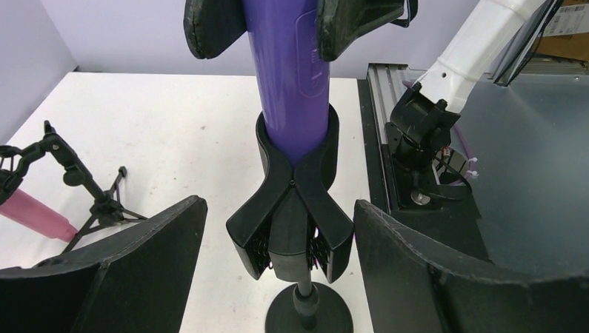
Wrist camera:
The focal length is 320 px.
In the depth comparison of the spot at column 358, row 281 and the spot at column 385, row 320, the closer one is the spot at column 385, row 320.
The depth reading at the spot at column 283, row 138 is 15 cm.
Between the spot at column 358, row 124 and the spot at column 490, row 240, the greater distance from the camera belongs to the spot at column 358, row 124.
